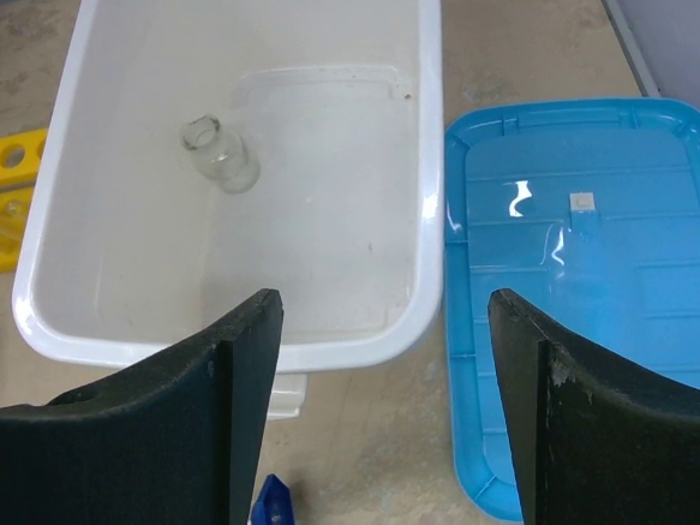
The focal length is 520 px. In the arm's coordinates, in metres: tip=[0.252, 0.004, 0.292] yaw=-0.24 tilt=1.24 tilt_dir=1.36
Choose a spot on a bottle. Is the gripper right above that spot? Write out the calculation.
Bottle: at (226, 163)
Spot straight below the gripper: (411, 350)
Offset right in the image ~ -0.157 m
Offset up in the image ~ 0.171 m
Image right, in the arm's axes = (cos(yaw), sin(yaw)) = (cos(-0.24), sin(-0.24)) = (0.971, -0.238)
Image up, in the arm's axes = (-sin(yaw), cos(yaw)) = (0.238, 0.971)
Move = offset right * image right + offset up * image up = -0.157 * (0.971, -0.238) + 0.171 * (0.238, 0.971) = (-0.112, 0.203) m
Goal = tip + move = (0.252, 0.004) + (-0.112, 0.203) = (0.140, 0.207) m
Length of the move = sqrt((-0.112)**2 + 0.203**2) = 0.232 m
Lined up (within 0.02 m)? 0.232 >= 0.02, so no
